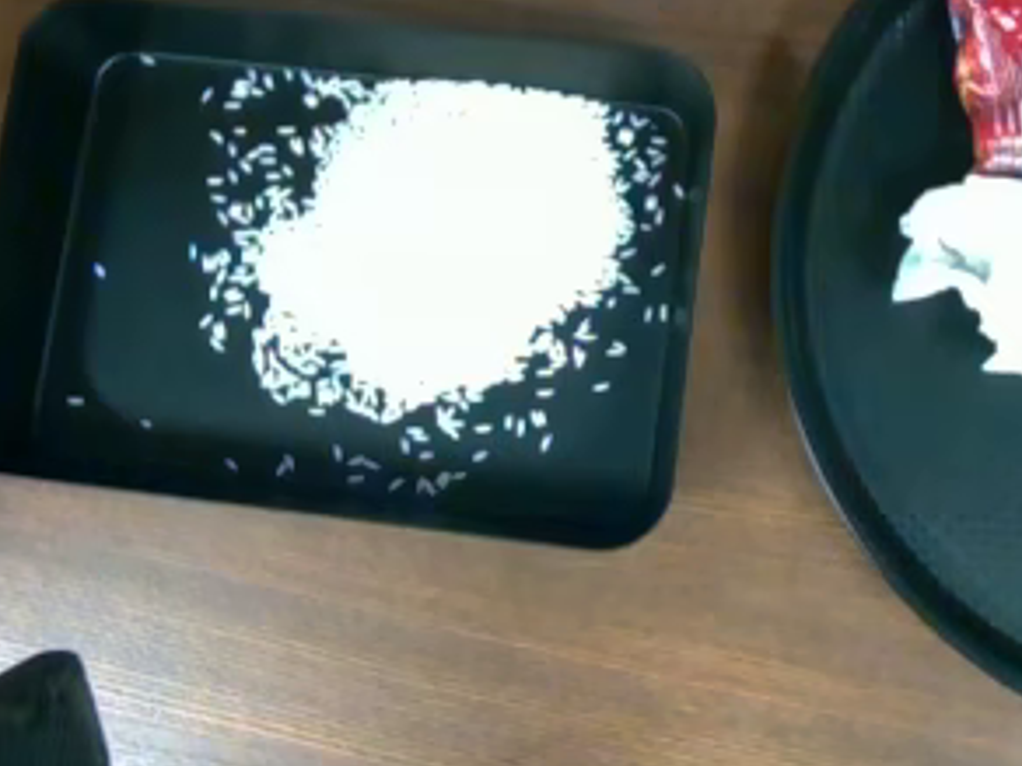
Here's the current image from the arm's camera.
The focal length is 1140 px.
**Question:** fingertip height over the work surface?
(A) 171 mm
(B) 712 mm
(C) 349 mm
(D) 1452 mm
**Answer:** C

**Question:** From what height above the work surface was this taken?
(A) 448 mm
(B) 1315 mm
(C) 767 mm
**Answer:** A

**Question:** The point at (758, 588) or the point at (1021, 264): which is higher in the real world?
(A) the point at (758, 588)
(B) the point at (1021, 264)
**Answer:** B

